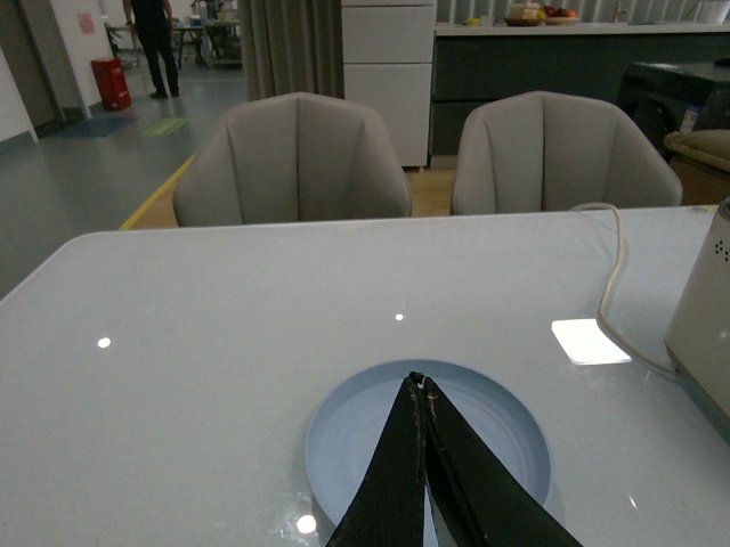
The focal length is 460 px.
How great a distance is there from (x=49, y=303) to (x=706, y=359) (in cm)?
76.6

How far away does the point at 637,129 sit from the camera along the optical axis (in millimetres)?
959

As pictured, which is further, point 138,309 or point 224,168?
point 224,168

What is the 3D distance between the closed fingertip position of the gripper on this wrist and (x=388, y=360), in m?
0.395

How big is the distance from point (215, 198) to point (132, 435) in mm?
604

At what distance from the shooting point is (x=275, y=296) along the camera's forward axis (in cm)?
60.9

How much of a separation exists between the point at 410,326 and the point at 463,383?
4.63 inches

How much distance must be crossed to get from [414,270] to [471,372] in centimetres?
24.5

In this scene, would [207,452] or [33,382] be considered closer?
[207,452]

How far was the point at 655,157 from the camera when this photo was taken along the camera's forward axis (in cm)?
93.5

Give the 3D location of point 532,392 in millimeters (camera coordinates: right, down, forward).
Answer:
(163, 110, 446)

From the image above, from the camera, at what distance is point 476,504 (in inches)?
2.55

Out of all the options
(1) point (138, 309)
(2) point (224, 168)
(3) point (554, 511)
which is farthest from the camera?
(2) point (224, 168)

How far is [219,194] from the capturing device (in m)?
0.932

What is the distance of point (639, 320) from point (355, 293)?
35.0cm

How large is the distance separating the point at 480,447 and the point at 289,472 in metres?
0.339

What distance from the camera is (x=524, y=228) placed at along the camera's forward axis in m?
0.771

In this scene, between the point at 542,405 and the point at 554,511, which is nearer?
the point at 554,511

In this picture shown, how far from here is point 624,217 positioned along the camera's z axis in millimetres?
802

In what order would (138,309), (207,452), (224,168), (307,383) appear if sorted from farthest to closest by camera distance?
1. (224,168)
2. (138,309)
3. (307,383)
4. (207,452)

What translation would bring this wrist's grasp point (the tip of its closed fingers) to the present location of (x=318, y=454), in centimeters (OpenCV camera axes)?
(-4.9, 12.7, 28.5)

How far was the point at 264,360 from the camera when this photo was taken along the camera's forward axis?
49.8cm

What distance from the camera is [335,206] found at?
0.968 metres

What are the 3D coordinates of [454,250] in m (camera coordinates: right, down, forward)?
(0.137, -0.047, 0.707)

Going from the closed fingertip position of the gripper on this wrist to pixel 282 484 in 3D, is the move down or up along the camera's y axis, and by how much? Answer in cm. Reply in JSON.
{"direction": "down", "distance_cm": 14.5}

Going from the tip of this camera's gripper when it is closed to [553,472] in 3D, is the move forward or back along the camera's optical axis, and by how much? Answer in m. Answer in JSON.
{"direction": "forward", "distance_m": 0.241}

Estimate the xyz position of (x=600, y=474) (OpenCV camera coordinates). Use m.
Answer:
(0.192, 0.159, 0.369)
